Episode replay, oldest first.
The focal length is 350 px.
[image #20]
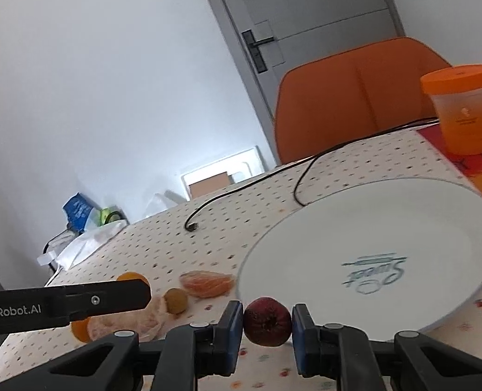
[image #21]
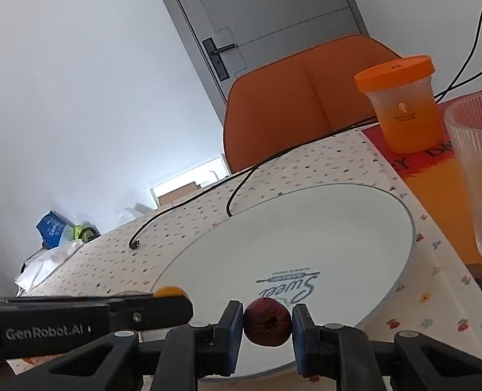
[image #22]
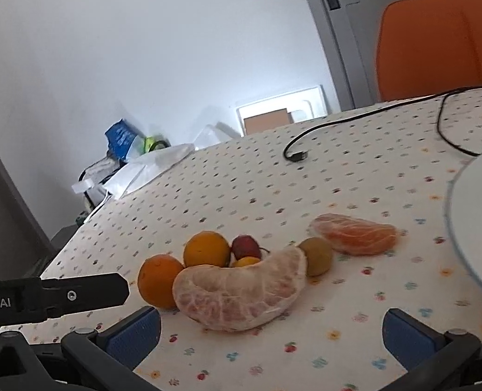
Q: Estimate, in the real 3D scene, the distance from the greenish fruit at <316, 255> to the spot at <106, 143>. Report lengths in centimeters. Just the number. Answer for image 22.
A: 219.6
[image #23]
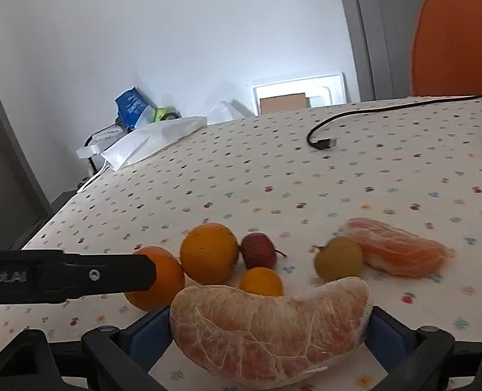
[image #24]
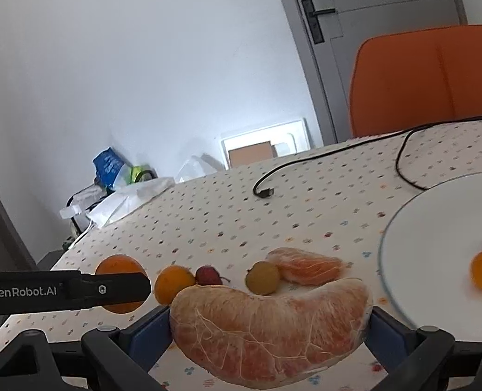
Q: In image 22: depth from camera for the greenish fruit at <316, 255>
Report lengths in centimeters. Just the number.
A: 22.5
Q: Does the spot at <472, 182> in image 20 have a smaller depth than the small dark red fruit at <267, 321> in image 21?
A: no
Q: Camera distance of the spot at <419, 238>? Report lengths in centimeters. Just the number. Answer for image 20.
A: 26.3
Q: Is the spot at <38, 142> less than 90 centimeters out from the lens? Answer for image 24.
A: no
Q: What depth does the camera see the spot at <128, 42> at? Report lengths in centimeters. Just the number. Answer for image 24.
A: 177.8
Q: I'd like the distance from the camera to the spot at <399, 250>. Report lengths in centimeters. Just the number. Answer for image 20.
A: 26.7
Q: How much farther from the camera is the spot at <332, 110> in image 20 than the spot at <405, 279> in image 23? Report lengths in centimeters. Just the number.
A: 60.4
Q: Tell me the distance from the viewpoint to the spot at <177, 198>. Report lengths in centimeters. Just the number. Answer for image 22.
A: 45.2
